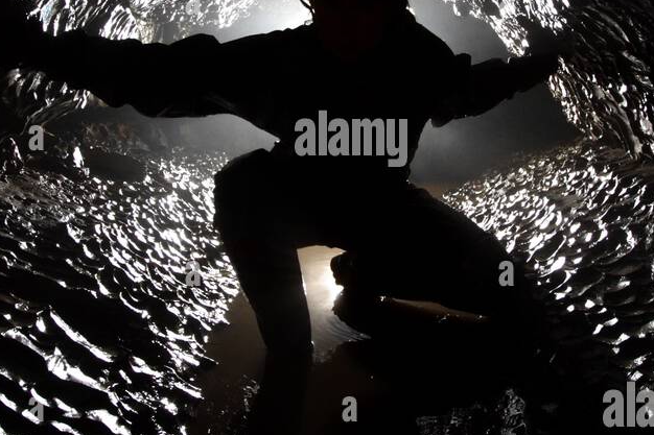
[INFO] distance the silhouetted person located at 292,109 to the dark trousers located at 377,251: 1.2 ft
[INFO] measured depth of the dark trousers located at 377,251: 5.7 ft
